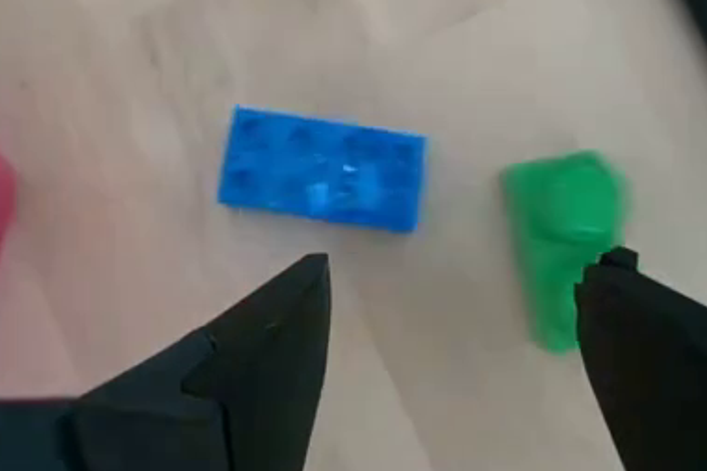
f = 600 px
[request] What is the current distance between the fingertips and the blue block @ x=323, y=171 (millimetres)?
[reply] 88 millimeters
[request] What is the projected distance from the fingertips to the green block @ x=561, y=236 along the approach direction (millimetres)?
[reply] 70 millimeters
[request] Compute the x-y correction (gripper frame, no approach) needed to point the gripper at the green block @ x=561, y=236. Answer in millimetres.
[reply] 42 millimeters to the right, then 27 millimeters down
